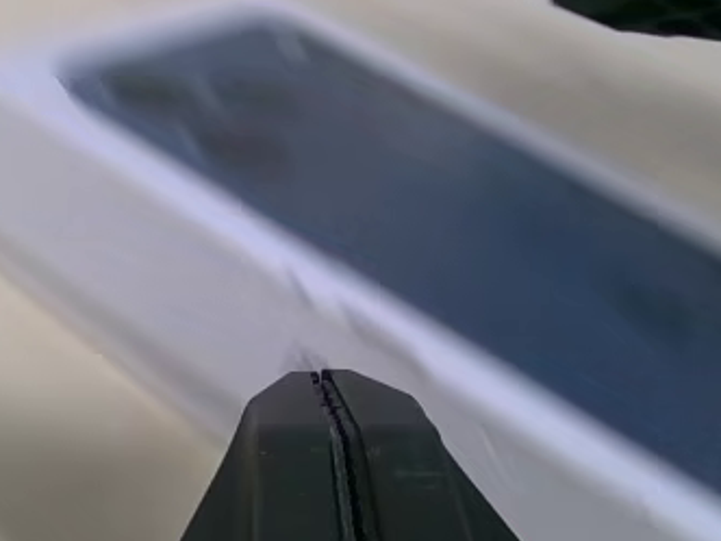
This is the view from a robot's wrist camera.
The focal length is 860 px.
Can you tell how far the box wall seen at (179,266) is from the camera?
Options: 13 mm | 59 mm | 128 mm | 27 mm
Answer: 128 mm
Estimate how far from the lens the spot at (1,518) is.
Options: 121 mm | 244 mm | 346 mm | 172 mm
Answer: 121 mm
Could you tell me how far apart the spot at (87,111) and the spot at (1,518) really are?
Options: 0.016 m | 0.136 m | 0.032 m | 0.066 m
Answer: 0.066 m
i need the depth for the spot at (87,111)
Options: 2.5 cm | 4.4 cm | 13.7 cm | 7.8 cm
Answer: 13.7 cm
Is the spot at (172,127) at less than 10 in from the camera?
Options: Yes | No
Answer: Yes
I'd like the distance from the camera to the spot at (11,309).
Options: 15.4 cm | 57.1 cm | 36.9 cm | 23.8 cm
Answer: 15.4 cm
